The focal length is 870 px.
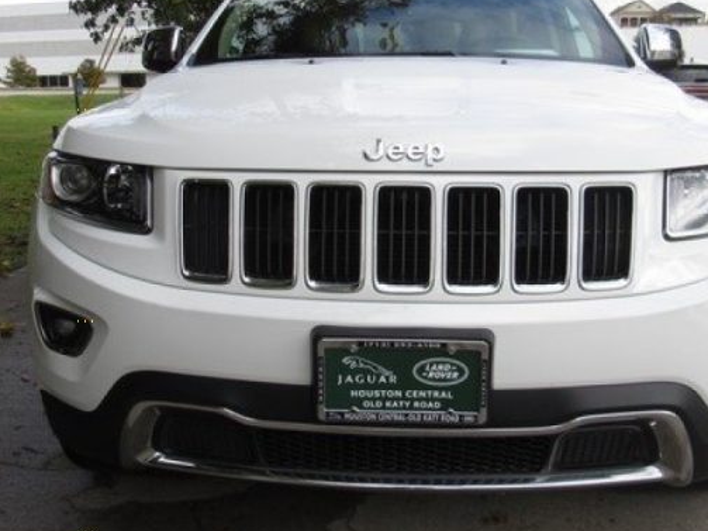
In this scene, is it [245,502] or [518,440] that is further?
[245,502]

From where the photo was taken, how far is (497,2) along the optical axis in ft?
11.8

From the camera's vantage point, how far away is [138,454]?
89.9 inches

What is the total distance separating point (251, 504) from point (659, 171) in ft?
5.38

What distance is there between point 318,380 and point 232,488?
1066mm

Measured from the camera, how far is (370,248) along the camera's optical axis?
2.11m

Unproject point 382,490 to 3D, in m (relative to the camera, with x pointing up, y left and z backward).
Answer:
(-0.57, -0.07, -2.21)

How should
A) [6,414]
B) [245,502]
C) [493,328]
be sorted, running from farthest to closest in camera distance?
[6,414] > [245,502] > [493,328]

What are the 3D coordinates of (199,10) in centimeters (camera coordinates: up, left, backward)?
(306, 186, -1043)

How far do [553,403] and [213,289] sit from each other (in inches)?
34.2

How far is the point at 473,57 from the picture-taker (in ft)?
10.4

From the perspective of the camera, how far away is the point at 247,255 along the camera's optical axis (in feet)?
7.14

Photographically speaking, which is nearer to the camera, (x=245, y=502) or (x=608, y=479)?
(x=608, y=479)

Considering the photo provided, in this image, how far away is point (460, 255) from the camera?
2131 mm

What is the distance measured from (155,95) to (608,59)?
5.60 ft

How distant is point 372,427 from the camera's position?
2107 mm

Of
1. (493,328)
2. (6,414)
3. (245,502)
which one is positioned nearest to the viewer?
(493,328)

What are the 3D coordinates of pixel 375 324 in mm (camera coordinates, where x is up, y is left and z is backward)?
(-138, -50, -2055)

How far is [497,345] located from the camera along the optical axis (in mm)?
2041

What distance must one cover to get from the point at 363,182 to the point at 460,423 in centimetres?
62

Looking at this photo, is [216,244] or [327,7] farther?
[327,7]

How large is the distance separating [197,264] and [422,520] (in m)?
1.14

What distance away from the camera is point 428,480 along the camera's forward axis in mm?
2199
